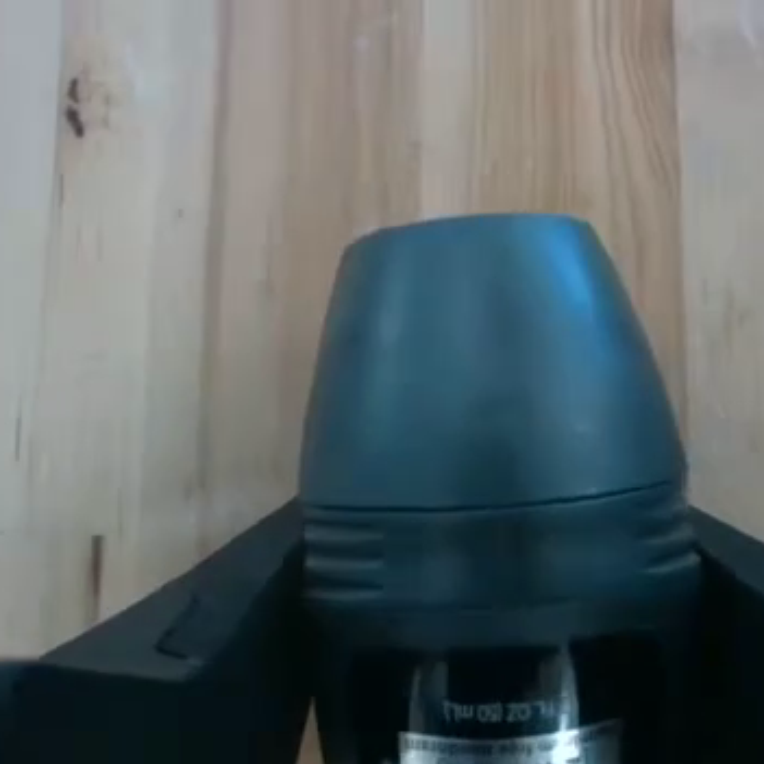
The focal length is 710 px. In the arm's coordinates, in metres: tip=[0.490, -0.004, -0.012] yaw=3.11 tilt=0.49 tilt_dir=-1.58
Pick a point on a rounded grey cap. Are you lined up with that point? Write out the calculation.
Rounded grey cap: at (488, 373)
Spot straight below the gripper: (492, 521)
Offset right in the picture ≈ -0.003 m
Offset up in the picture ≈ 0.016 m
Picture right, in the arm's axes = (cos(yaw), sin(yaw)) = (cos(3.11), sin(3.11)) = (-1.000, 0.032)
Picture up, in the arm's axes = (-sin(yaw), cos(yaw)) = (-0.032, -1.000)
Move = offset right · picture right + offset up · picture up = -0.003 · (-1.000, 0.032) + 0.016 · (-0.032, -1.000) = (0.002, -0.016) m
Target = tip + move = (0.490, -0.004) + (0.002, -0.016) = (0.492, -0.020) m
Distance to move = √(0.002² + (-0.016)²) = 0.016 m
Lined up (within 0.02 m)? 0.016 < 0.02, so yes
